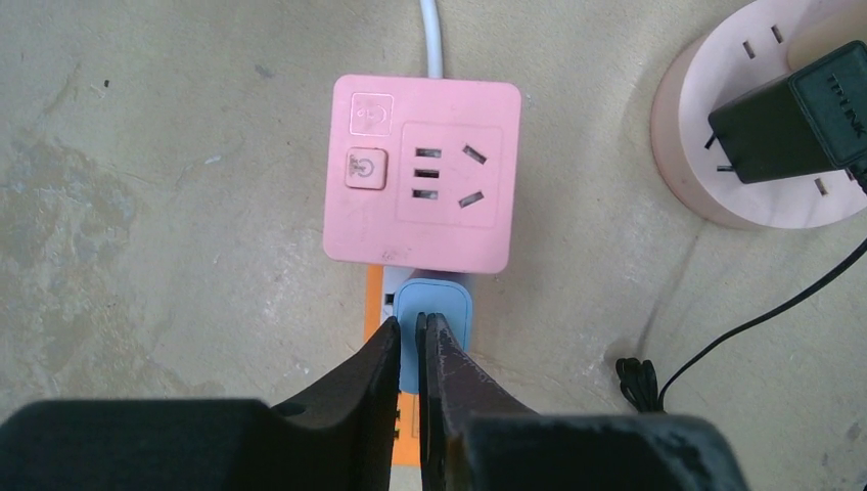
Is this statement true or false: the pink block near (431, 222) is not to the left of the black plug adapter? Answer: false
If the wrist rolled 180 degrees so the camera is upside down, would the black plug adapter show up to the left or right of the pink block near (431, 222)? Answer: left
Scrolling through this picture from its upper end, which of the pink block near (431, 222) or the black plug adapter do you come across first? Answer: the black plug adapter
